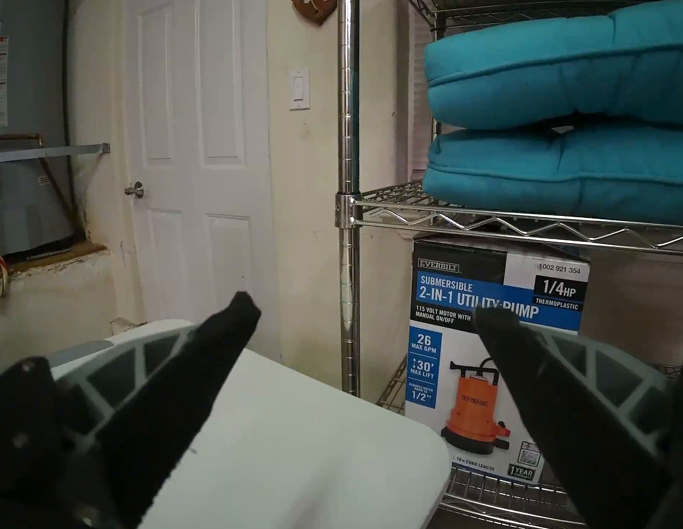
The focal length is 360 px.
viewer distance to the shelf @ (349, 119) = 386 mm
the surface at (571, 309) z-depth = 361 mm
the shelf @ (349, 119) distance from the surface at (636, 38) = 282 mm
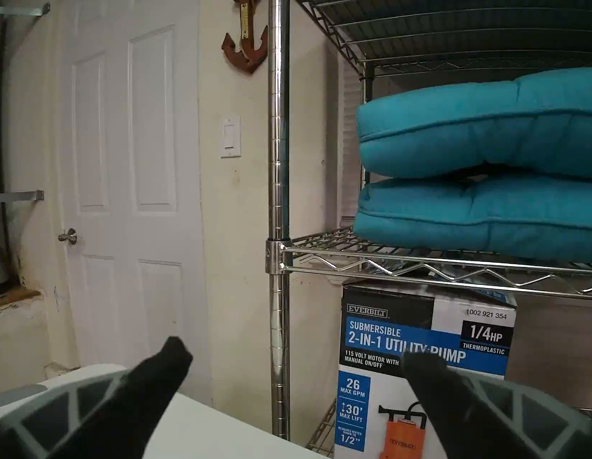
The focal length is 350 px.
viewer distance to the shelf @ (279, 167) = 413 mm
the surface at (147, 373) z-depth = 85 mm
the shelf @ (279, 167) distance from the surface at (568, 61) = 647 mm
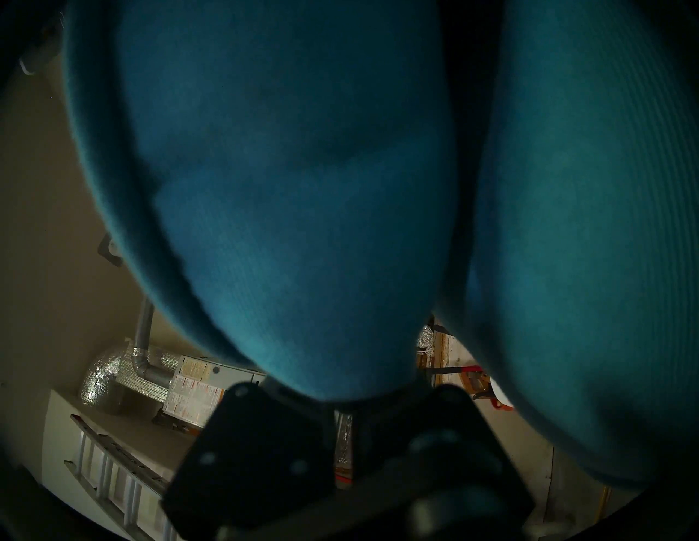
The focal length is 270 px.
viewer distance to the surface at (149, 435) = 1530 mm
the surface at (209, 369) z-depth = 1406 mm
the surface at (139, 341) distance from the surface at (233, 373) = 785 mm
